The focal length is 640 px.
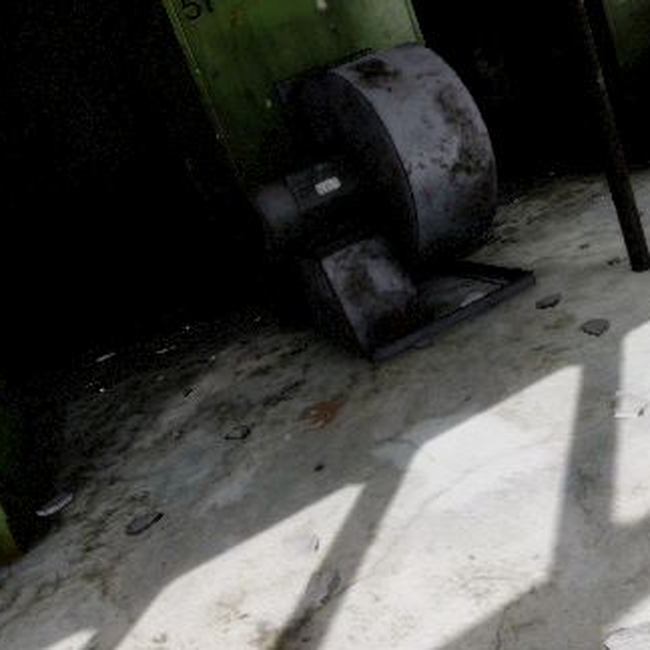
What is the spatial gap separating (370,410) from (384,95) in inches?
78.7

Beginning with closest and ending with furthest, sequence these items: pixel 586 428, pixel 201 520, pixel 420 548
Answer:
1. pixel 420 548
2. pixel 586 428
3. pixel 201 520

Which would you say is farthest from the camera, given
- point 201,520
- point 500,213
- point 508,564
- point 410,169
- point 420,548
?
point 500,213

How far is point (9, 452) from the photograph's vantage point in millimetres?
4017

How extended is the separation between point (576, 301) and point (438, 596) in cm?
246

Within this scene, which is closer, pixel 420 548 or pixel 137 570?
pixel 420 548

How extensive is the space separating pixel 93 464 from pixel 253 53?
3.38m

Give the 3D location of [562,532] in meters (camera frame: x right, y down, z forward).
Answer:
(0.84, 0.72, 2.40)

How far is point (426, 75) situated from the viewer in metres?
4.16

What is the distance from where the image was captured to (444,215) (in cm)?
427

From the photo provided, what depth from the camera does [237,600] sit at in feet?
8.75

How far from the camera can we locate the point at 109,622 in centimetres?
282

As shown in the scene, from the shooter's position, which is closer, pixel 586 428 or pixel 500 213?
pixel 586 428

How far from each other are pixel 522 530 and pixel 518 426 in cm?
72

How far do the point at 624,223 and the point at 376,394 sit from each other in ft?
6.33

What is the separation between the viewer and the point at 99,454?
465cm

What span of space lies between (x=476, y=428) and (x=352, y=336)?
4.84 feet

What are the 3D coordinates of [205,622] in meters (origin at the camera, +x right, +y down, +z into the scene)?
(-0.48, 1.16, 2.61)

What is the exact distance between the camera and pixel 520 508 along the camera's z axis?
8.49ft

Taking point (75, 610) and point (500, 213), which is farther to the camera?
point (500, 213)

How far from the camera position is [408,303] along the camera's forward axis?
460 cm

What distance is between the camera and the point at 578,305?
13.4 feet

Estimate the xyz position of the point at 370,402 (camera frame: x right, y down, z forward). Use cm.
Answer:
(26, 44, 389)
